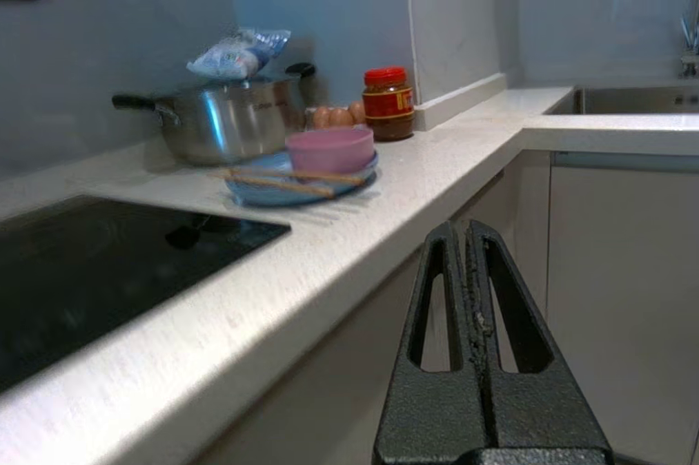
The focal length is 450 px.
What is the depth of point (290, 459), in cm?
40.2
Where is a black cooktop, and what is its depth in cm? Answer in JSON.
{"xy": [84, 260], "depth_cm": 44.6}
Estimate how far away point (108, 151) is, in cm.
78.4
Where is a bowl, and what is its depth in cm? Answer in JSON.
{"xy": [330, 150], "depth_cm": 55.5}
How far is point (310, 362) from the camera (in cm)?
40.5
